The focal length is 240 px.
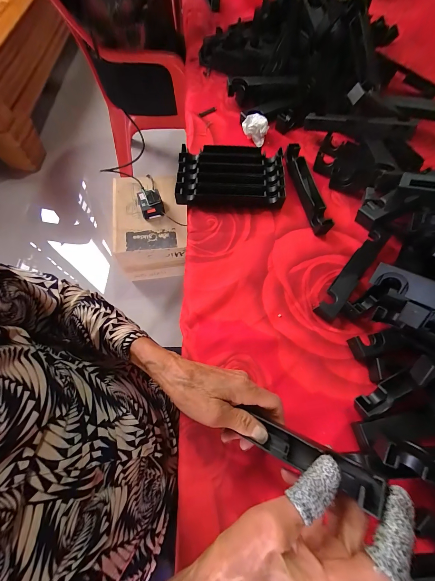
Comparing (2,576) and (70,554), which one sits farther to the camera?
(70,554)

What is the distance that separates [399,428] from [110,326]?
1.238 feet

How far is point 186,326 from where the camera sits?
36.4 centimetres

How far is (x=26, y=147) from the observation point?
3.449ft

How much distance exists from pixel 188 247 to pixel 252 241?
0.11 metres

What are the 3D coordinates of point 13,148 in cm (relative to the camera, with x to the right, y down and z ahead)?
(-83.7, -58.1, 99.4)

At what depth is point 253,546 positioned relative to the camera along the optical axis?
16.2cm

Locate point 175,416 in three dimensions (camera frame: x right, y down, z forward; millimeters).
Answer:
(-67, 204, 390)

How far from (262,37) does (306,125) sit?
0.32 meters

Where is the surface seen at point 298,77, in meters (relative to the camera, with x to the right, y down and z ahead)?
(0.187, -0.494, 0.562)

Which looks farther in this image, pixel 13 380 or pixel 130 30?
pixel 130 30

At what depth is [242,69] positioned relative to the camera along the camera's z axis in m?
0.64

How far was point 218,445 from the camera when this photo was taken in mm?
298

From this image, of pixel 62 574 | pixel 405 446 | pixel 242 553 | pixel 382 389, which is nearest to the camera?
pixel 242 553

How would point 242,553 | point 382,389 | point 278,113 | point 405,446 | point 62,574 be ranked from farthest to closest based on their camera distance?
point 278,113
point 382,389
point 405,446
point 62,574
point 242,553

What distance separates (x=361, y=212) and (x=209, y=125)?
1.312ft

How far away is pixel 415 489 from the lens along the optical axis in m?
0.29

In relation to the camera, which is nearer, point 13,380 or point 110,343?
point 13,380

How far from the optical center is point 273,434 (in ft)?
0.80

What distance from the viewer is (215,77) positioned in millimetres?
615

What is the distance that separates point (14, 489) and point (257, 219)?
1.480 feet

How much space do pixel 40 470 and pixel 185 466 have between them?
5.82 inches

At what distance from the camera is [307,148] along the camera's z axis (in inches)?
20.50
